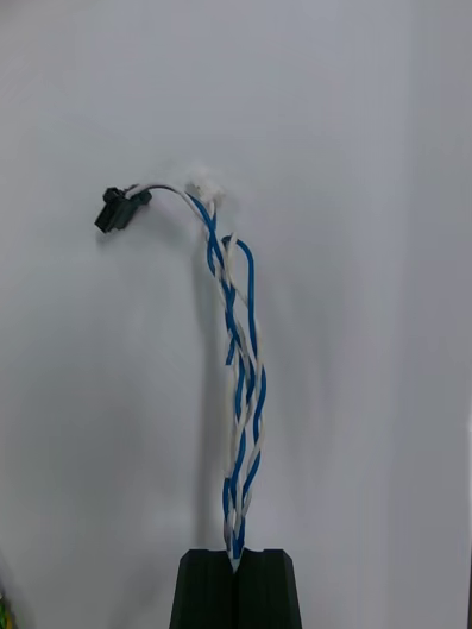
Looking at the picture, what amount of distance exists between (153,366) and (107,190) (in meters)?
0.042

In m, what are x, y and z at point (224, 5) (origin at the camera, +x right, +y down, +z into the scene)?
(-0.003, -0.068, 0.105)

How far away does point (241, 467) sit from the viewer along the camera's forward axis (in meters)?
0.119

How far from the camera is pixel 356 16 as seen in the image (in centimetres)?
10.8

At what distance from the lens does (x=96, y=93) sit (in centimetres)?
10.5

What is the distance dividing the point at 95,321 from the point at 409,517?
0.325 ft

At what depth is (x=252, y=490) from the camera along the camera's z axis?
4.75 inches

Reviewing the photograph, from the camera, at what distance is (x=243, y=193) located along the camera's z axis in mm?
111

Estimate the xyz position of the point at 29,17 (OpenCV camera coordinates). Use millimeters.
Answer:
(-44, -63, 102)

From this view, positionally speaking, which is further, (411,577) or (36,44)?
(411,577)

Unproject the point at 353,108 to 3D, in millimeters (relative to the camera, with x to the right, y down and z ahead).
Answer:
(27, -48, 111)

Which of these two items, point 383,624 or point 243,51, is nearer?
point 243,51

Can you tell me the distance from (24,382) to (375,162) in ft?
0.324

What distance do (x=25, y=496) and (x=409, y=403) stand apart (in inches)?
3.98

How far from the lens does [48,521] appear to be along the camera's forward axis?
0.381 feet

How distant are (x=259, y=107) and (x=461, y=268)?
64 mm

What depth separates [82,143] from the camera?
106 millimetres

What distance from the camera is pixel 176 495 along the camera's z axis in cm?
11.9

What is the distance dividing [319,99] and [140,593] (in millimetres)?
133

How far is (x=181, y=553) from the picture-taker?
0.397ft

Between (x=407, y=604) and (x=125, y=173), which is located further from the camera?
(x=407, y=604)
